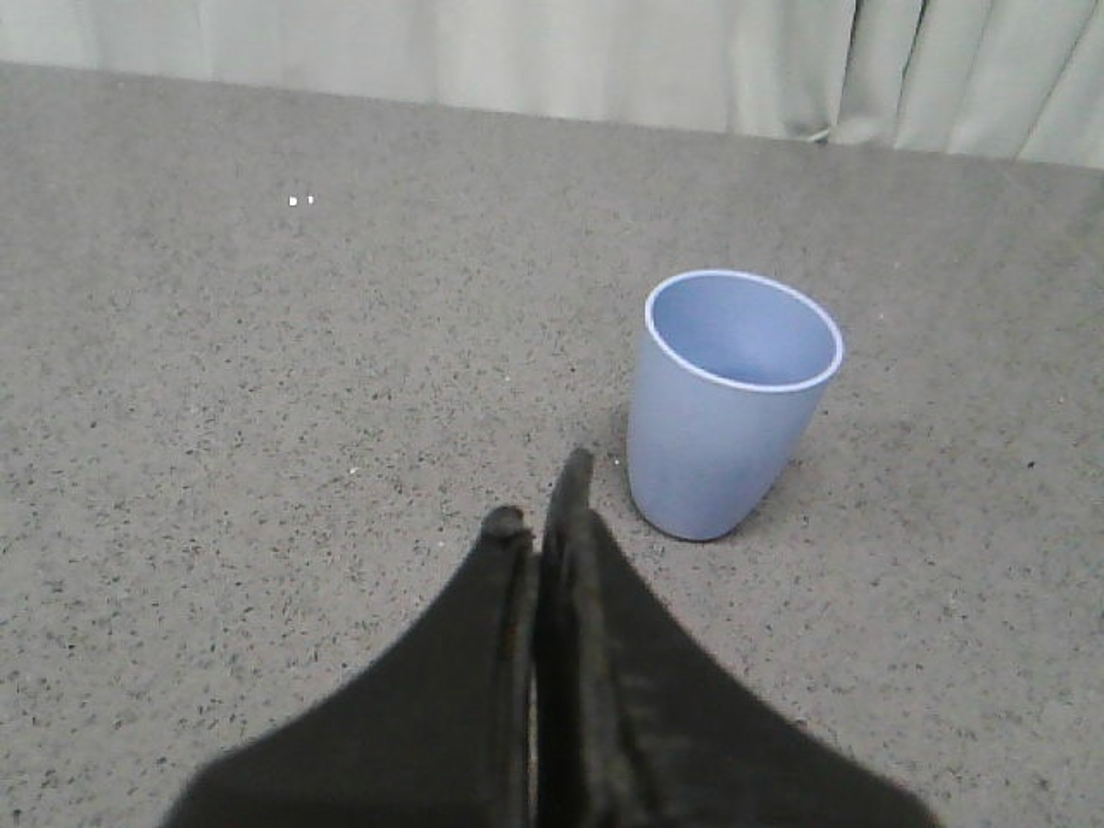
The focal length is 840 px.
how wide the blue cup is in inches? 2.7 inches
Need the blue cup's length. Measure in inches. 4.6 inches
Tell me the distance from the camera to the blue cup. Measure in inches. 15.0 inches
